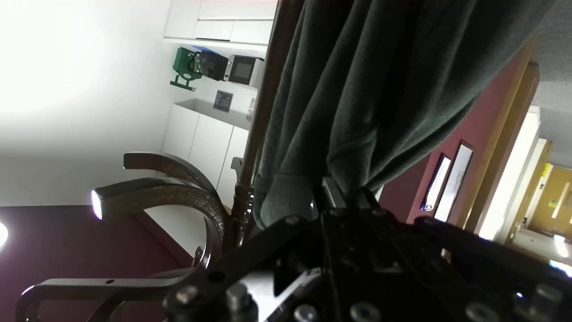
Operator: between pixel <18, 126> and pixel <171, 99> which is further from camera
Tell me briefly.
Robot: Looks like pixel <171, 99>.
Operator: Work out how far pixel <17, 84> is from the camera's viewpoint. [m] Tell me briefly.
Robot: Roughly 2.64 m from the viewpoint.
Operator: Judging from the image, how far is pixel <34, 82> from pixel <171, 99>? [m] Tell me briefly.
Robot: Estimated: 1.25 m.
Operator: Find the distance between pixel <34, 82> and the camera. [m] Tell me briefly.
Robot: Maybe 2.71 m.
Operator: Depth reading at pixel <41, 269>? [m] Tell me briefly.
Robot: 2.14 m.
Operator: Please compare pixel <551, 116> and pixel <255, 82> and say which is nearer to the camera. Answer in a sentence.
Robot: Pixel <255, 82> sits closer.
